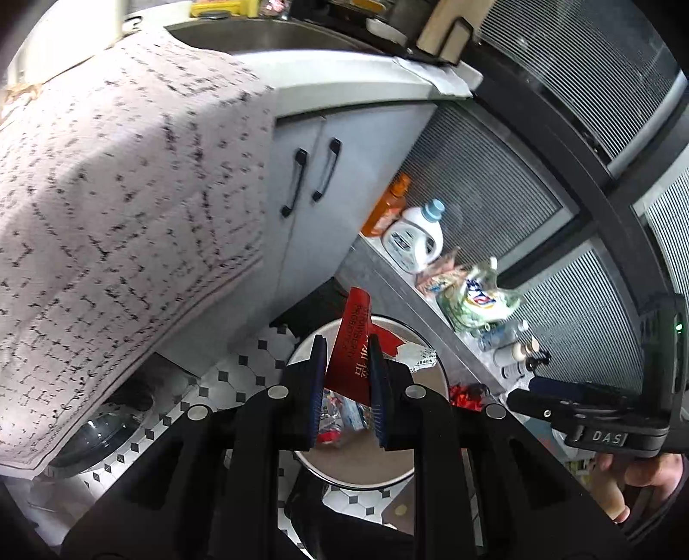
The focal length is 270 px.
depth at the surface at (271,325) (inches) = 39
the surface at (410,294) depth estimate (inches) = 34
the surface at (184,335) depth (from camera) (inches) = 17
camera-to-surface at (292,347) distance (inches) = 39
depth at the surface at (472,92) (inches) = 18
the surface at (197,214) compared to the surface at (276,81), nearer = surface at (276,81)
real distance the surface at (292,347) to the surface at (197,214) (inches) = 33
